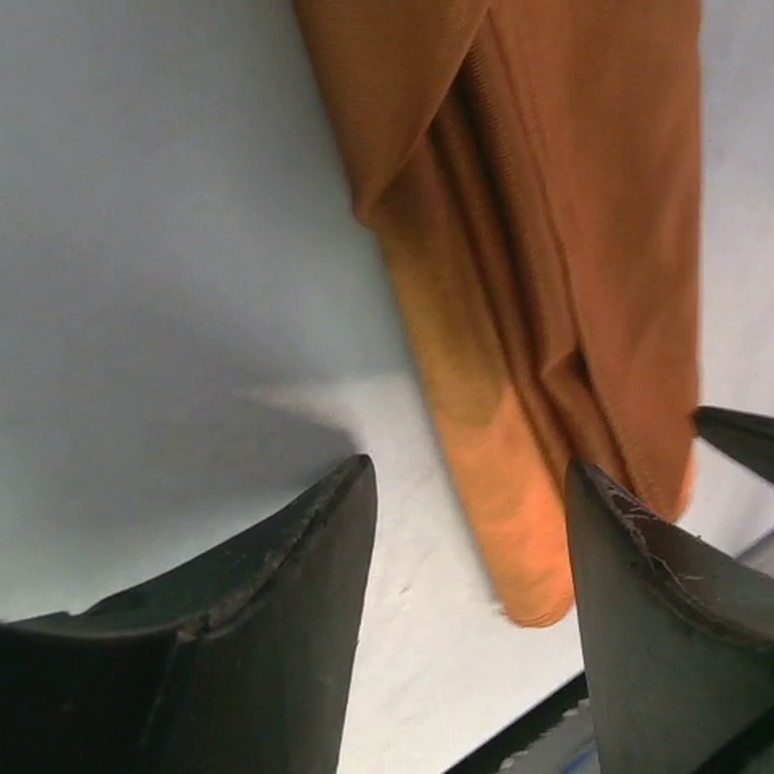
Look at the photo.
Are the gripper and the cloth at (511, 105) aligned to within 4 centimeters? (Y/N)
N
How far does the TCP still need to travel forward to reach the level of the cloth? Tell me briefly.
3.4 centimeters forward.
